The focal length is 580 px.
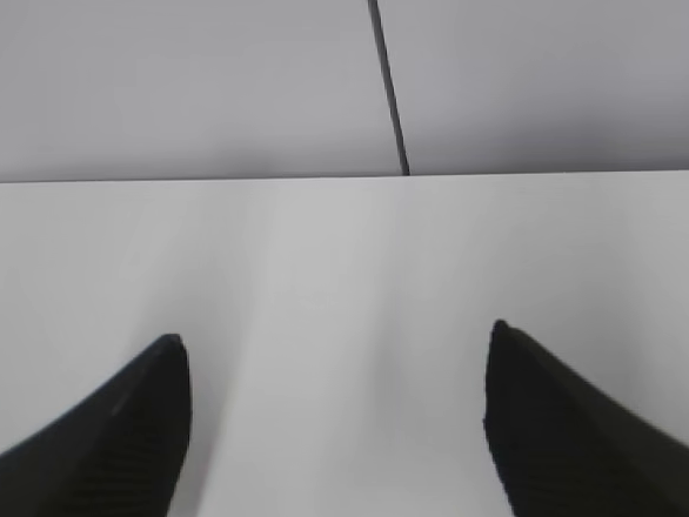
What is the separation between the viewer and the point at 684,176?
284mm

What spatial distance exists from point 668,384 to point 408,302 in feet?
0.375

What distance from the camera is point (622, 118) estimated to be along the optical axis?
295mm

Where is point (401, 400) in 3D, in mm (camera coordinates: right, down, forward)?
(26, 64, 261)

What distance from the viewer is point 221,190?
34.9cm

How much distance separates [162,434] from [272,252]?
0.218 metres

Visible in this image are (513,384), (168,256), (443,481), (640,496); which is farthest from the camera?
(168,256)

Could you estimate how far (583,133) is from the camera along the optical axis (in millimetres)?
308

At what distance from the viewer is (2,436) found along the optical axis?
0.978 feet

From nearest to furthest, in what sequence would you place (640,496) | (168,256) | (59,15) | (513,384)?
(640,496)
(513,384)
(59,15)
(168,256)

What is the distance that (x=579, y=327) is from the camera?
0.853 ft

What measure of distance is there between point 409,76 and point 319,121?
61 mm

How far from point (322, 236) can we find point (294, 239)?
0.053ft

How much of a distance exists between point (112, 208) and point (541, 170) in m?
0.264

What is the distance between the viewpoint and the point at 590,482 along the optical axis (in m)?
0.077

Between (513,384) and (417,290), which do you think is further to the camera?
(417,290)

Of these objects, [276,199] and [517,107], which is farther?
[276,199]

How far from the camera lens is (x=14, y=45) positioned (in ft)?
0.981

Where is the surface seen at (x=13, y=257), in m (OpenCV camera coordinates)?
(-0.206, 0.000, 0.361)

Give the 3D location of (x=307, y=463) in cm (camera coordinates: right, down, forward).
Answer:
(-1.6, 9.0, 25.7)

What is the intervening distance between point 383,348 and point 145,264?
0.151 m

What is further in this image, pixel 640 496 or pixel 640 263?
pixel 640 263

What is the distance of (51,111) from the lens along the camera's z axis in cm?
34.5
